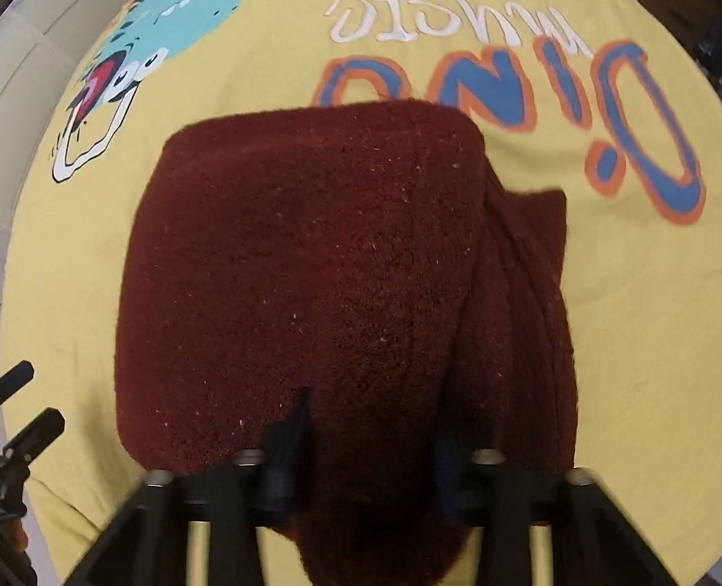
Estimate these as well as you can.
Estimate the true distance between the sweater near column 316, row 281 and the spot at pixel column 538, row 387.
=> 10.4 cm
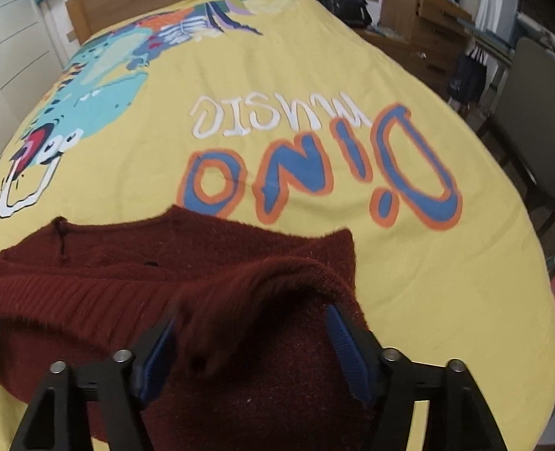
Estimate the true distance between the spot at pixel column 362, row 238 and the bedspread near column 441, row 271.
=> 9.5 cm
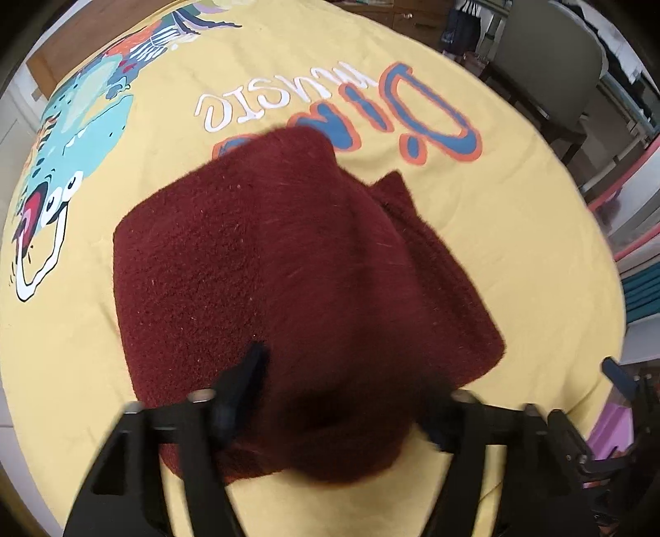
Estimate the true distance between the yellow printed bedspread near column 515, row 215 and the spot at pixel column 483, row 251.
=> 8.1 cm
